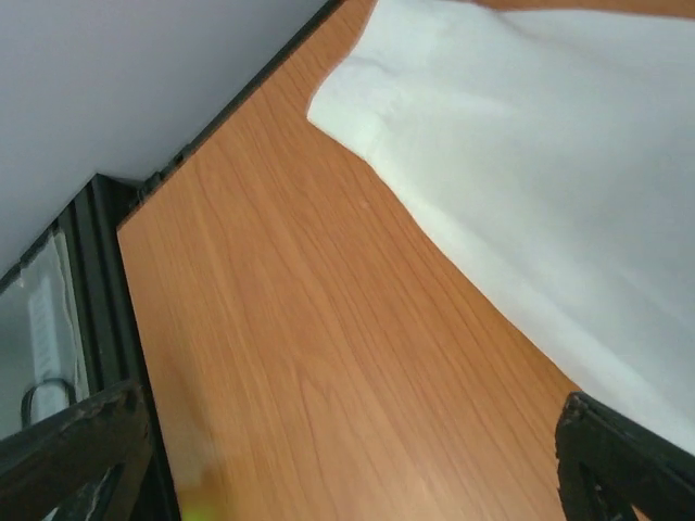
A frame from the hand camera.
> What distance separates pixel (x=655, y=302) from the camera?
158mm
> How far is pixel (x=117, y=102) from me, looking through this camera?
357mm
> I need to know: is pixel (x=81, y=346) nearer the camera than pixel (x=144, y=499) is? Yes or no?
no
